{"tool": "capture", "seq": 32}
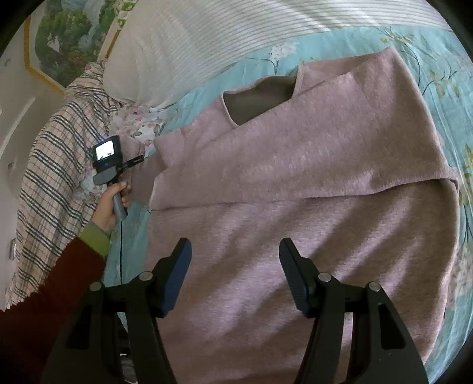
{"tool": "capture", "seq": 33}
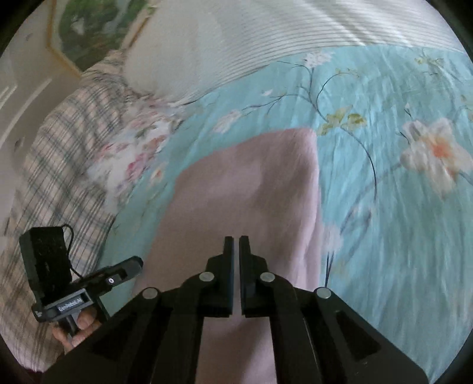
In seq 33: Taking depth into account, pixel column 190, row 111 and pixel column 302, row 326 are 60cm apart.
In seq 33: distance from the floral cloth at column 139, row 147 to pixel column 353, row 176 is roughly 61cm
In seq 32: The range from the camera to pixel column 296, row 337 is 12cm.
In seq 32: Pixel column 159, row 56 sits 38cm from the camera.
